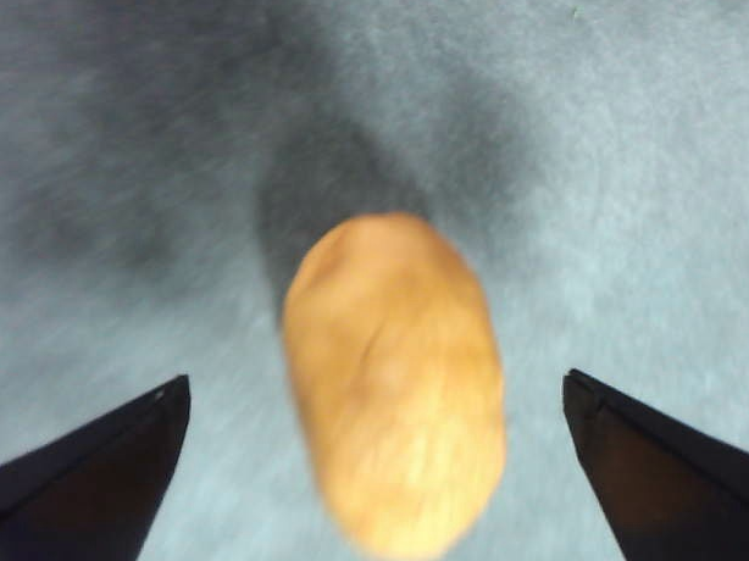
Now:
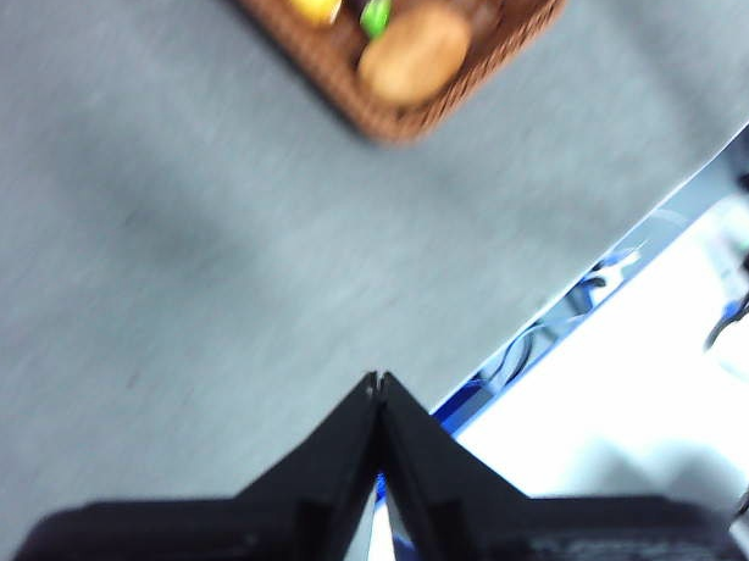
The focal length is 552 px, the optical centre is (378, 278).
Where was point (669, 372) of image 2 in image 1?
out of view
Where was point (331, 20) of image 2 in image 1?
out of view
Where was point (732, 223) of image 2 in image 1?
out of view
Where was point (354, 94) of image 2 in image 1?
out of view
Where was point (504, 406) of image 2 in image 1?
out of view
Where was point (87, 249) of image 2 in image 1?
out of view
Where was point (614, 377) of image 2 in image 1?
out of view
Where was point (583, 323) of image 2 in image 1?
out of view
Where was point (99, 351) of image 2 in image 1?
out of view
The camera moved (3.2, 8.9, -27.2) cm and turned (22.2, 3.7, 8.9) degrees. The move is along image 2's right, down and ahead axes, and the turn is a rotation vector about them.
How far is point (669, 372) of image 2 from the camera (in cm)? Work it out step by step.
Match in image 1: out of view, so can't triangulate
Depth ≈ 47.5 cm
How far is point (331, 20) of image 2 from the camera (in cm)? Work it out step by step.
Match in image 1: out of view, so can't triangulate
Depth ≈ 47.2 cm
